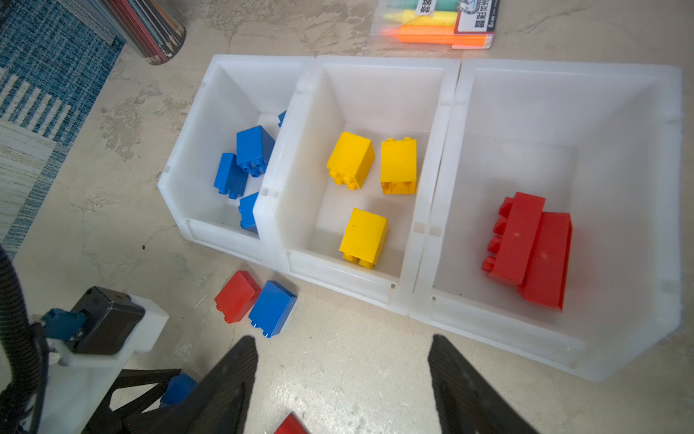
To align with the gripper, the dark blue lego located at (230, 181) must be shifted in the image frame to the right.
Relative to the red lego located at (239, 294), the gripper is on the right.
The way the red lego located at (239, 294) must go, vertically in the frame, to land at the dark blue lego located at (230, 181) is up.
